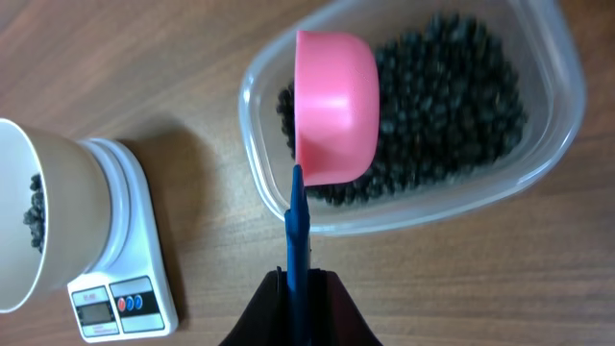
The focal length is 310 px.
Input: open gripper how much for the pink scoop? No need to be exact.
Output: ~35 millimetres
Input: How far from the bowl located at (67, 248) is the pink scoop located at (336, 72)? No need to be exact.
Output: ~261 millimetres
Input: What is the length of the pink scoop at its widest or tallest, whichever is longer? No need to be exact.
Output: ~66 millimetres
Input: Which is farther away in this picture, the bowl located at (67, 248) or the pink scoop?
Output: The bowl
